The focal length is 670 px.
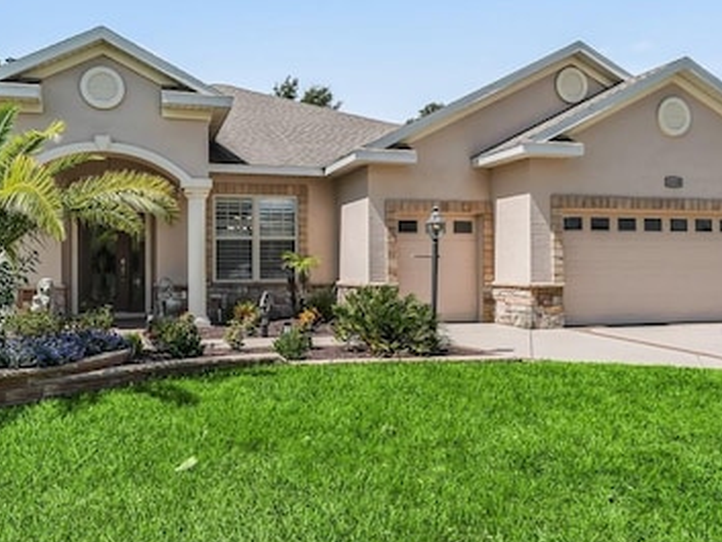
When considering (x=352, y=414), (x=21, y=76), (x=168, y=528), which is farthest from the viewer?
(x=21, y=76)

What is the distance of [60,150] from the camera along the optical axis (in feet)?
41.8

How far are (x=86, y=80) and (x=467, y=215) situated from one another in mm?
8743

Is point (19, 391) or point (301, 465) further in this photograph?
point (19, 391)

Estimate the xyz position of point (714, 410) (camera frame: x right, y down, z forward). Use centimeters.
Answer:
(367, 144, 746)

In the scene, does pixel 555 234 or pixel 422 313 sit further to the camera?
pixel 555 234

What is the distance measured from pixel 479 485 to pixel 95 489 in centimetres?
293

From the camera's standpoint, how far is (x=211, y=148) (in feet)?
50.4

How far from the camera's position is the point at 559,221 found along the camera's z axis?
566 inches

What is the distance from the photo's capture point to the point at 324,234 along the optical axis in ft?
52.9

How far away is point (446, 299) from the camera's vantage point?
607 inches

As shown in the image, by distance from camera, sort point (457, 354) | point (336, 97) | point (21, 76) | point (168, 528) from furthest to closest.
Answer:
point (336, 97) → point (21, 76) → point (457, 354) → point (168, 528)

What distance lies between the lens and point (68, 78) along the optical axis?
505 inches

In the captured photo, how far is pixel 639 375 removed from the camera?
29.3ft

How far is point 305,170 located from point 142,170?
3688 mm

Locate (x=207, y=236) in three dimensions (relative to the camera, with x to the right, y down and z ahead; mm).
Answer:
(-3517, -806, 14976)

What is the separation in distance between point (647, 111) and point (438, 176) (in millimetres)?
4688

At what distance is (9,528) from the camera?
438 centimetres

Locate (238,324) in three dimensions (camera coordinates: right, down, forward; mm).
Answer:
(-2121, 896, 11359)

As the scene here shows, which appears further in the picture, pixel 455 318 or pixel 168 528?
pixel 455 318

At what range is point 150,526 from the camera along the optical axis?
4.46 metres

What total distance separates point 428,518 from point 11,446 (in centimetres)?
379

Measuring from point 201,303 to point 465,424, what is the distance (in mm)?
8461
